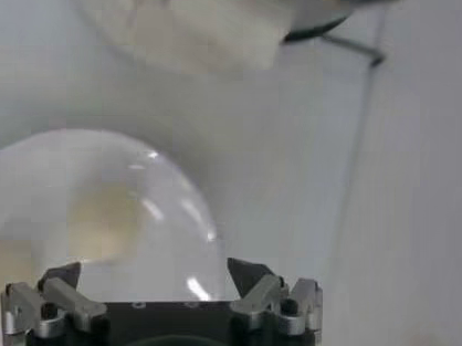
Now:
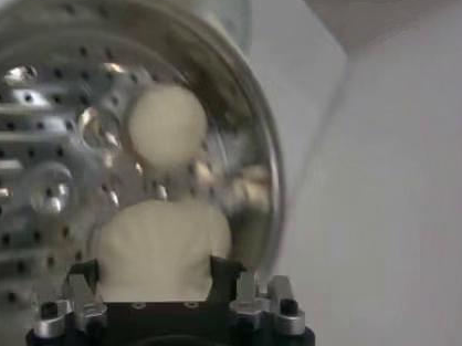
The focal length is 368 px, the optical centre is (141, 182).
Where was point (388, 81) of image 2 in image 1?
out of view
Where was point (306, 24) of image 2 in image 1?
out of view
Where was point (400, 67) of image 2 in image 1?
out of view
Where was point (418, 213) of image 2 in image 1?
out of view
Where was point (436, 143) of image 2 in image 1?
out of view
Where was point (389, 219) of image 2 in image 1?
out of view
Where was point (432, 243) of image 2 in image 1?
out of view
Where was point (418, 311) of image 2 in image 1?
out of view
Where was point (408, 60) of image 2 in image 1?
out of view
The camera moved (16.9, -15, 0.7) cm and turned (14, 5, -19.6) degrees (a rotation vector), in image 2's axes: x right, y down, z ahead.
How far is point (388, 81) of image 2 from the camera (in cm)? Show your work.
In image 1: out of view, so can't triangulate
Estimated depth ≈ 70.6 cm
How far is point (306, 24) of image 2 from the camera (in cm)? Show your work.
In image 1: out of view, so can't triangulate
Estimated depth ≈ 64.4 cm
